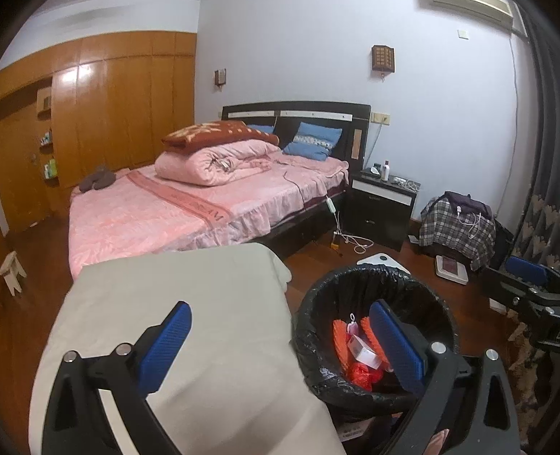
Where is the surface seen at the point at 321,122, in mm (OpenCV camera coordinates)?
(378, -961, 1833)

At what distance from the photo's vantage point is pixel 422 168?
1.463 meters

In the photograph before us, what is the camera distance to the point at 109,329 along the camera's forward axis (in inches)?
12.07

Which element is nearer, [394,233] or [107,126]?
[394,233]

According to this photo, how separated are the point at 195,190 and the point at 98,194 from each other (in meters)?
0.861

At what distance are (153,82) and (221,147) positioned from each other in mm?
2505

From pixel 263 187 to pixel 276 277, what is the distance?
2.602ft

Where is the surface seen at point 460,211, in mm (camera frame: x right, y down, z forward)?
(1226, -131, 1138)

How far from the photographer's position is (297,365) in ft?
0.977

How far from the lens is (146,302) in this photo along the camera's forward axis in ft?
1.281

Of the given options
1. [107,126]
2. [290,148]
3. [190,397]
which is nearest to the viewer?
[190,397]

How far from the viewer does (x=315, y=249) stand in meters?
1.496

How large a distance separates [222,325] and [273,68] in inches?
98.07

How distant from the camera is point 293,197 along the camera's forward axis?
50.03 inches

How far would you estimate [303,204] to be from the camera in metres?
1.369

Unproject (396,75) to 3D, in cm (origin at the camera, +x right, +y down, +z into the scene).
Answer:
(93.4, -124.6, 129.0)

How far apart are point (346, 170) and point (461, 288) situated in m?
1.277

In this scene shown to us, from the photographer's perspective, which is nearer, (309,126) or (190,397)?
(190,397)

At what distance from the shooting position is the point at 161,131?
9.129 ft

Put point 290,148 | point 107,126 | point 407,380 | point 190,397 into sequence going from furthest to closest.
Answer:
point 107,126 → point 290,148 → point 190,397 → point 407,380

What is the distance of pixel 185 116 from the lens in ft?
9.813

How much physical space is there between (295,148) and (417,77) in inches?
48.87

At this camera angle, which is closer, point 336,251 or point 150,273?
point 150,273
